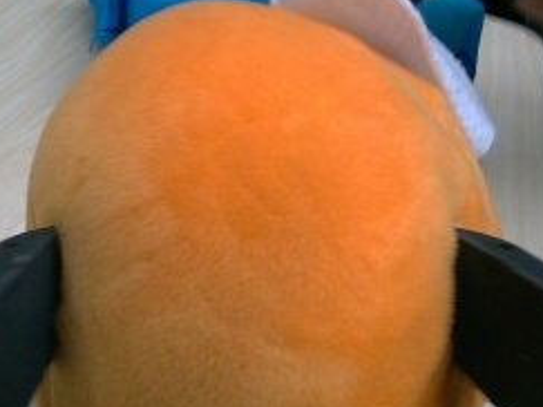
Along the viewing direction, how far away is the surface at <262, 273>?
Approximately 7.4 cm.
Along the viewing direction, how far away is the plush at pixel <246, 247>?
Approximately 7.5 cm.
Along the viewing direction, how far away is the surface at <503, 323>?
Approximately 8.1 cm.
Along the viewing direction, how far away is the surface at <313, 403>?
Approximately 7.1 cm.
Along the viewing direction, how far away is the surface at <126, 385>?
Approximately 7.1 cm.
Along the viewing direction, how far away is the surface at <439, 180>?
Approximately 9.0 cm.
